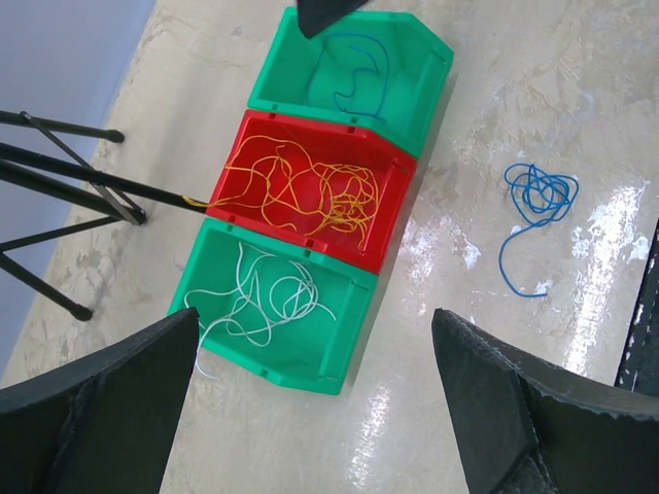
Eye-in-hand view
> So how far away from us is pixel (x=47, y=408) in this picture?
0.069 m, roughly.
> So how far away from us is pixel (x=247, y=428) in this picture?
0.429 m, roughly.
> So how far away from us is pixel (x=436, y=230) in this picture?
0.406 m, roughly.
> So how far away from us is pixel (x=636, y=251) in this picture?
0.344 m, roughly.
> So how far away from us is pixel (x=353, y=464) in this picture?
0.386 m, roughly.
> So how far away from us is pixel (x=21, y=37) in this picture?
0.516 m, roughly.
